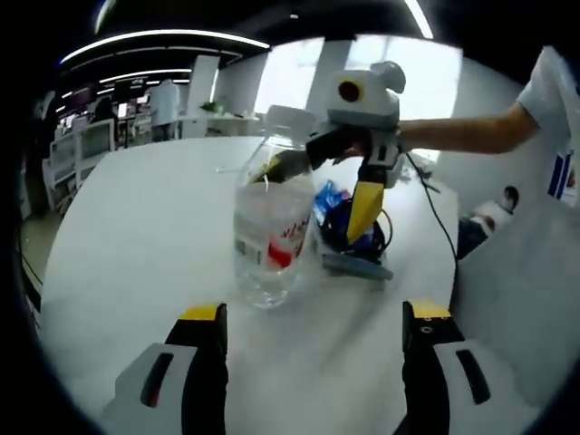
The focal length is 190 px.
<question>How wide is the bottle at pixel (275, 190) from the gripper's point of view?</question>
<answer>approx. 5.2 cm</answer>
